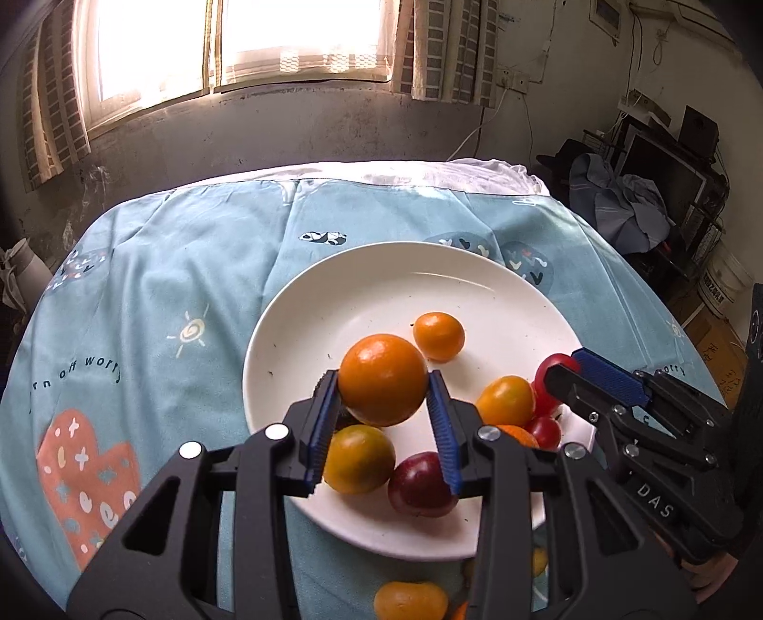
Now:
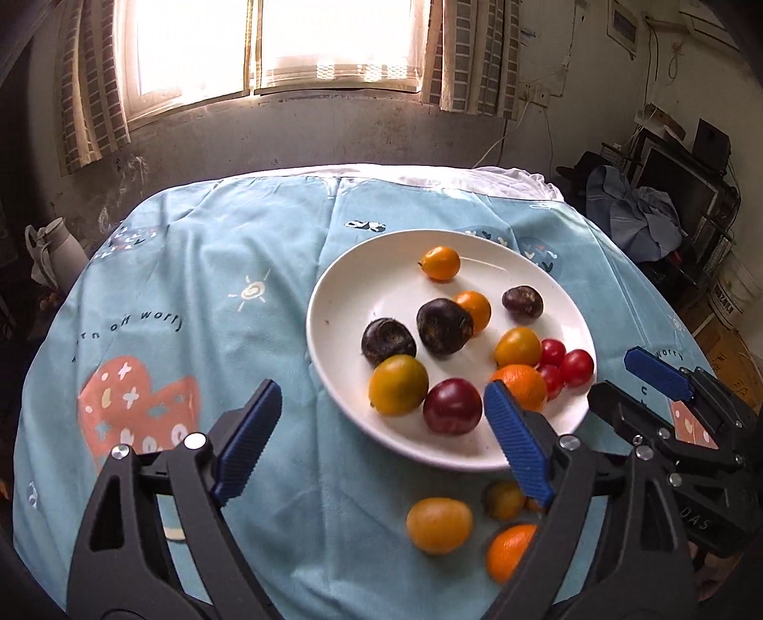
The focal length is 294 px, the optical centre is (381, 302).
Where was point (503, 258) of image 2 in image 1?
[485, 273]
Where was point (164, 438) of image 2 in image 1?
[116, 504]
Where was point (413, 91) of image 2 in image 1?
[383, 80]
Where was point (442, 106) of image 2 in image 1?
[414, 95]
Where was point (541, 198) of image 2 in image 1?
[524, 193]
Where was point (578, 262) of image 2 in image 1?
[570, 268]
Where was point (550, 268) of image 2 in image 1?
[539, 280]
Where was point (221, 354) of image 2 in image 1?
[159, 412]
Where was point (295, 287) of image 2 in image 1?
[235, 326]
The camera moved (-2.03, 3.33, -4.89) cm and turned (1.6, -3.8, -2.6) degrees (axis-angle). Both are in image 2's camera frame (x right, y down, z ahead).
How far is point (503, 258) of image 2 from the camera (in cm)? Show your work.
Match in image 1: (485, 273)
Lens distortion: too large to triangulate
Depth ≈ 30.6 cm
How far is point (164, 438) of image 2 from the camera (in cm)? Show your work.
Match in image 1: (116, 504)
Lens distortion: too large to triangulate
Depth ≈ 15.6 cm
